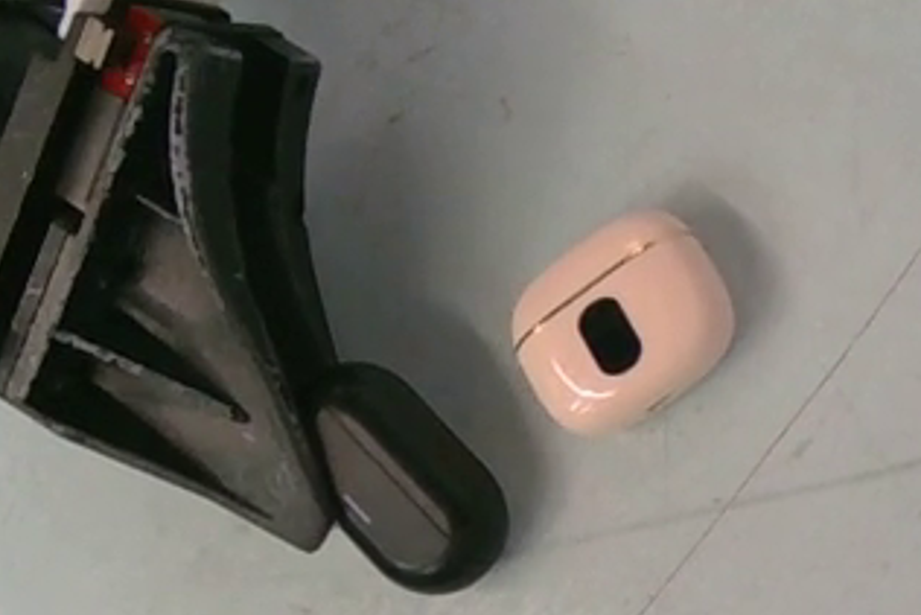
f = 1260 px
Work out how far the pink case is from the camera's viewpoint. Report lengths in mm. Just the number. 293
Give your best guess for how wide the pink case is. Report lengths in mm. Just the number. 53
